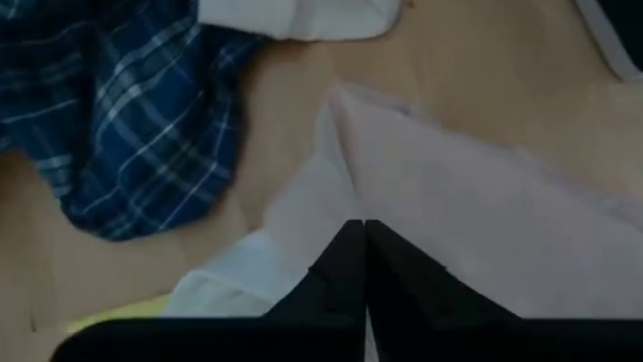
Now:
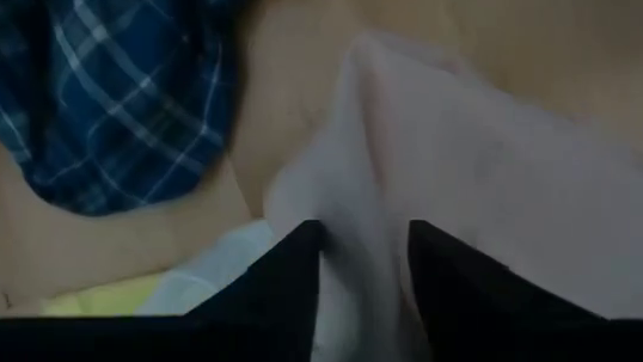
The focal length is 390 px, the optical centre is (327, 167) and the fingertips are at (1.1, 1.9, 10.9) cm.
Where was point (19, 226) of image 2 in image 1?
[50, 255]
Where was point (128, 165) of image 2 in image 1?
[151, 194]
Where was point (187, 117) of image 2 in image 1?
[199, 157]
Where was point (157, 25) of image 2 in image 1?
[179, 84]
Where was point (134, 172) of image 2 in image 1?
[156, 200]
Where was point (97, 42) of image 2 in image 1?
[132, 97]
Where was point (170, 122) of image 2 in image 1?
[186, 160]
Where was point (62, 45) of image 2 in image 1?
[103, 101]
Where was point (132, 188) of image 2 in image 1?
[153, 214]
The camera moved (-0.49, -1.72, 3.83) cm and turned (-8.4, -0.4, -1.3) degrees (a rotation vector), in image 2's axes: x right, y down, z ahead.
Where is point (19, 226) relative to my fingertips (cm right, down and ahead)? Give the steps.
Match in image 1: (50, 255)
Lens distortion: small
Without the rotation = (50, 255) rotated by (8.4, 0.4, 1.3) degrees = (58, 190)
Disparity in x = 58 - 19 = 39 px
Pixels from centre = 58 - 327 = -269 px
Depth = (focal length · move right - pixels from centre · move ahead) / disparity = (390 · (-0.49) - (-269) · 3.83) / 39 = (-191.1 - (-1030.27)) / 39 = 839.17 / 39 = 21.5 cm
Right of the camera ≈ -17.2 cm
Down from the camera ≈ 3.3 cm
Offset = (right, down, depth) - fingertips = (-17.2, 3.3, 21.5) - (1.1, 1.9, 10.9) = (-18.3, 1.4, 10.6) cm
Would closing now pinch that exact spot? no
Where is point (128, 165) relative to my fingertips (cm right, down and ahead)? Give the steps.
Match in image 1: (151, 194)
Lens distortion: small
Without the rotation = (151, 194) rotated by (8.4, 0.4, 1.3) degrees = (154, 133)
Disparity in y = 133 - 165 = -32 px
Pixels from centre = 133 - 167 = -34 px
Depth = (focal length · move down - pixels from centre · move ahead) / disparity = (390 · (-1.72) - (-34) · 3.83) / (-32) = (-670.8 - (-130.22)) / (-32) = -540.58 / (-32) = 16.9 cm
Right of the camera = (x - centre x) · depth / focal length = (128 - 327) · 16.9 / 390 = -8.6 cm
Down from the camera = (y - centre y) · depth / focal length = (165 - 167) · 16.9 / 390 = -0.1 cm
Offset = (right, down, depth) - fingertips = (-8.6, -0.1, 16.9) - (1.1, 1.9, 10.9) = (-9.7, -2.0, 6.0) cm
Would closing now pinch that exact spot? no
